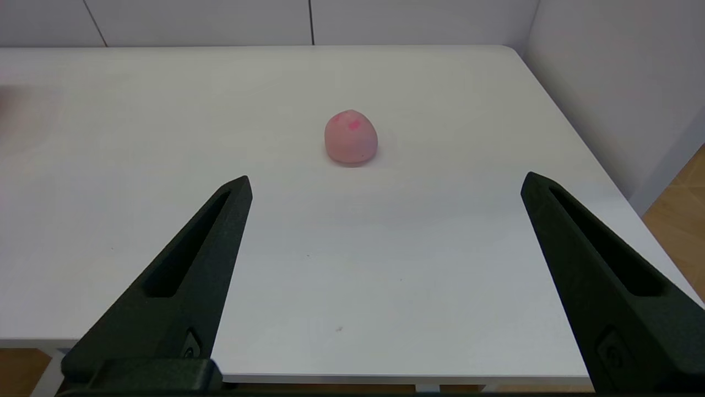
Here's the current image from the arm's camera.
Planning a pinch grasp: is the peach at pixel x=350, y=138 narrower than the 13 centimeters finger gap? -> yes
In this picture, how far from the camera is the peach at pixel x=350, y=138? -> about 15.1 inches
